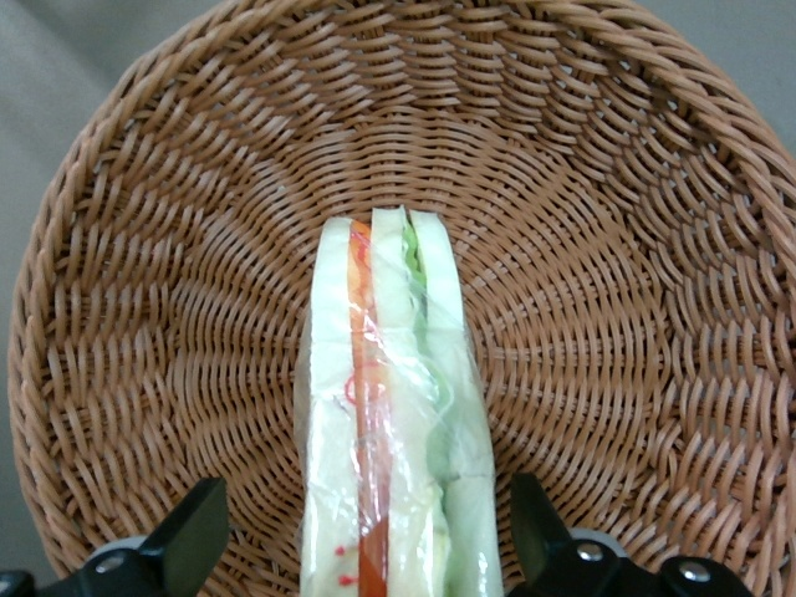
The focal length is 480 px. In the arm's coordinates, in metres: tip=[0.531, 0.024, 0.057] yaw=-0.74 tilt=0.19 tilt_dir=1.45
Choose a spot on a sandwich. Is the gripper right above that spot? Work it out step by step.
Sandwich: at (392, 411)
Going straight down, the gripper lands at: (365, 460)
Gap right in the image ≈ 0.013 m
Gap up in the image ≈ 0.024 m
Image right, in the arm's axes = (cos(yaw), sin(yaw)) = (cos(-0.74), sin(-0.74)) = (0.738, -0.674)
Image up, in the arm's axes = (-sin(yaw), cos(yaw)) = (0.674, 0.738)
Move = gap right × image right + gap up × image up = 0.013 × (0.738, -0.674) + 0.024 × (0.674, 0.738) = (0.026, 0.009) m
Goal = tip + move = (0.531, 0.024) + (0.026, 0.009) = (0.557, 0.033) m
Length of the move = √(0.026² + 0.009²) = 0.028 m
Lined up (within 0.02 m)? 0.028 ≥ 0.02, so no
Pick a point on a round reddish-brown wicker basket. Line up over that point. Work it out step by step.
Round reddish-brown wicker basket: at (188, 249)
Going straight down, the gripper lands at: (365, 460)
Gap right in the image ≈ -0.091 m
Gap up in the image ≈ 0.078 m
Image right, in the arm's axes = (cos(yaw), sin(yaw)) = (cos(-0.74), sin(-0.74)) = (0.738, -0.674)
Image up, in the arm's axes = (-sin(yaw), cos(yaw)) = (0.674, 0.738)
Move = gap right × image right + gap up × image up = -0.091 × (0.738, -0.674) + 0.078 × (0.674, 0.738) = (-0.015, 0.119) m
Goal = tip + move = (0.531, 0.024) + (-0.015, 0.119) = (0.516, 0.143) m
Length of the move = √((-0.015)² + 0.119²) = 0.120 m
Lined up before moving (within 0.02 m)? 0.120 ≥ 0.02, so no
